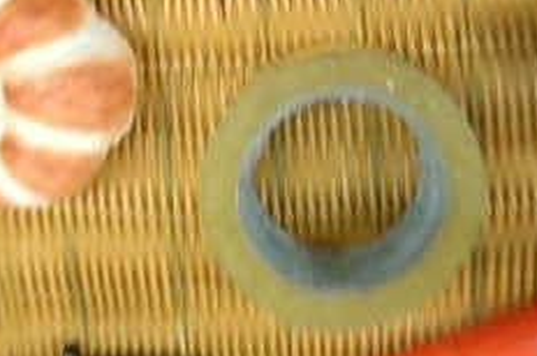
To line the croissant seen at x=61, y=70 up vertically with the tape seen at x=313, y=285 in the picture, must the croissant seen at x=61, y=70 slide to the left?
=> No
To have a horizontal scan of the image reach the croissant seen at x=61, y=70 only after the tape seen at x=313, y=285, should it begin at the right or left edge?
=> Right
